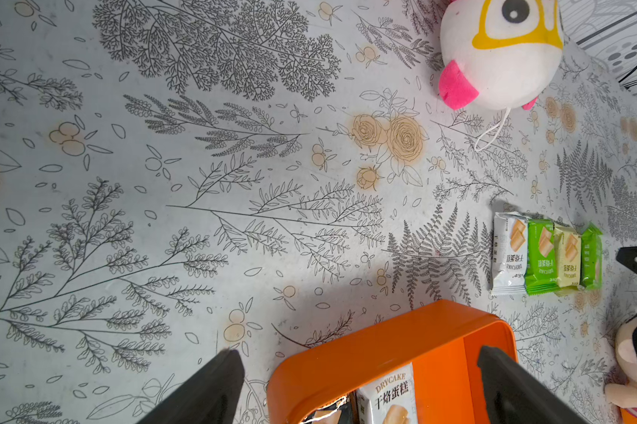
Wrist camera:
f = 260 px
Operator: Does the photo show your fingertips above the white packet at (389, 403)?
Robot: yes
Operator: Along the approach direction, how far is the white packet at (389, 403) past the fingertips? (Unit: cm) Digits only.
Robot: 4.3
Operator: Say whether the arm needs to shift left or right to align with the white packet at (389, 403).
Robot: right
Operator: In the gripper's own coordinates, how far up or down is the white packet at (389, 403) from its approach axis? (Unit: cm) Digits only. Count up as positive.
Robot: -10.5
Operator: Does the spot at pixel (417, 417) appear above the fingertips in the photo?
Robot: no
